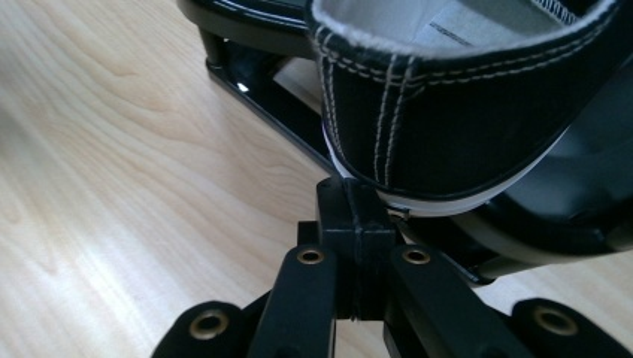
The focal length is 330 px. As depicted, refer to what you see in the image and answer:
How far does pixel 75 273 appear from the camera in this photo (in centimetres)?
21.2

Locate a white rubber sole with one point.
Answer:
(441,208)

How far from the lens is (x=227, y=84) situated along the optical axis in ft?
0.855

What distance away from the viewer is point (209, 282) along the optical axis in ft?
0.699

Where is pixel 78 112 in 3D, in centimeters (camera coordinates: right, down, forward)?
(-19.0, -5.3, 25.8)

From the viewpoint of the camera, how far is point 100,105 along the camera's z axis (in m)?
0.261

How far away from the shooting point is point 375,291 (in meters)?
0.082

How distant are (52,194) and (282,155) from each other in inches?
6.59

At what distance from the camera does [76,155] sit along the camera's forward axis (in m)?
0.244

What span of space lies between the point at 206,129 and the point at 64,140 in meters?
0.108

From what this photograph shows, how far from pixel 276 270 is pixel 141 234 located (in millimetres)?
98

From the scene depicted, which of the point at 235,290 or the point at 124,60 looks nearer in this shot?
the point at 235,290

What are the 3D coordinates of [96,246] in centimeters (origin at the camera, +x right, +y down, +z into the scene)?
(-14.9, 4.6, 21.9)

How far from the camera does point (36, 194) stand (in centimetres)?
23.1

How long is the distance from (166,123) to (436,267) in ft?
0.805

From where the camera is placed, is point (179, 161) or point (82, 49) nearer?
point (179, 161)

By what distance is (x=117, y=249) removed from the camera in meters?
0.219

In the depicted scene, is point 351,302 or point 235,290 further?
point 235,290
